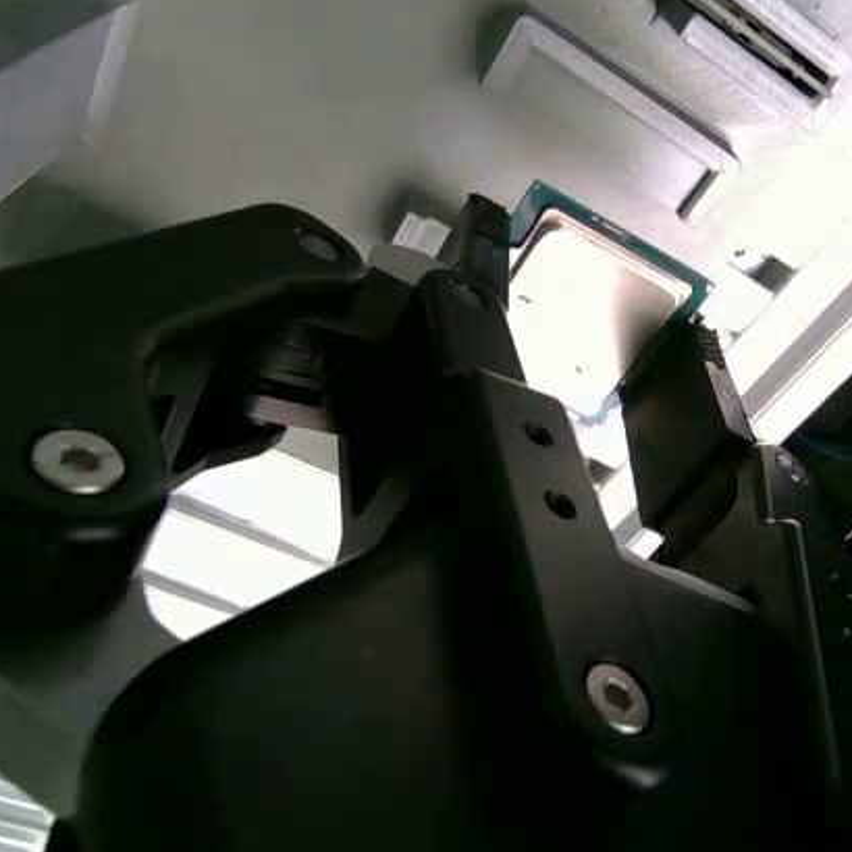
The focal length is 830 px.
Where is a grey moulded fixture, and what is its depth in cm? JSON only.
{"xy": [605, 109], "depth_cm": 17.4}
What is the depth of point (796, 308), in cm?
22.3
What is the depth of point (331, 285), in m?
0.107
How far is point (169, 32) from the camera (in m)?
0.170
